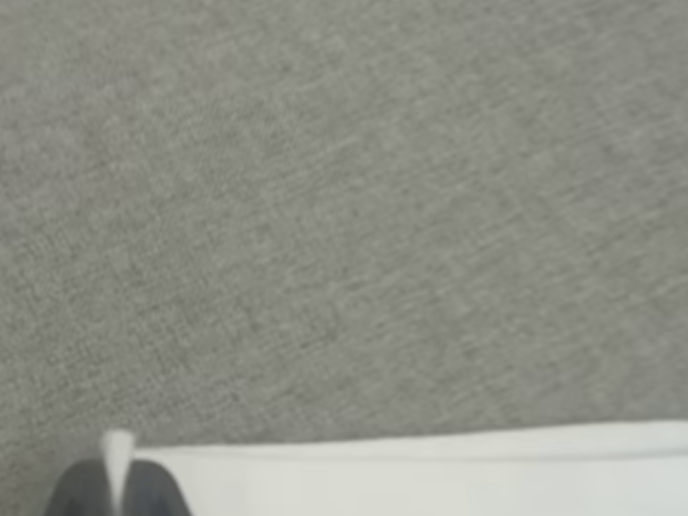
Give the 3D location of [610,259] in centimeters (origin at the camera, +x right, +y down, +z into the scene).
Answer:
(4.4, 0.1, 16.2)

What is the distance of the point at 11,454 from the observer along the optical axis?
0.359 ft

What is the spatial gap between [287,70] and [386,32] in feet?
0.073

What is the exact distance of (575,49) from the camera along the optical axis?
183 mm

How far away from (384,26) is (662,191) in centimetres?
5.8

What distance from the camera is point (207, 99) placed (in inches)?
5.84

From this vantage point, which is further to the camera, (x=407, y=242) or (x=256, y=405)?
(x=407, y=242)

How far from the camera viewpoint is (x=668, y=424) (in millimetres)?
151

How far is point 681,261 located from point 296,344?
7.4 centimetres

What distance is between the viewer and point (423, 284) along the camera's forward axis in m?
0.146

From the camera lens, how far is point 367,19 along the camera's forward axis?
170 mm

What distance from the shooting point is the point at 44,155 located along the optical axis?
13.3cm

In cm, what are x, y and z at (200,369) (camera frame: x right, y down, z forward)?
(-2.1, 1.6, 12.6)

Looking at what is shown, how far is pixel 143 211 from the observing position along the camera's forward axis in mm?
134

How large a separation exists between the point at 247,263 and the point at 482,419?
4.4cm

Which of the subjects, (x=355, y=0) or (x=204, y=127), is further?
(x=355, y=0)

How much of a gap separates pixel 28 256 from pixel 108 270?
0.012 meters

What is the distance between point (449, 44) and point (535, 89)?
0.018 metres

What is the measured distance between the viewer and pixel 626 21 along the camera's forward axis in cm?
19.1

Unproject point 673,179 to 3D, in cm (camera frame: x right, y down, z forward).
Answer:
(5.8, -1.3, 17.6)

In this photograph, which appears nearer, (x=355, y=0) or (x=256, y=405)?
(x=256, y=405)
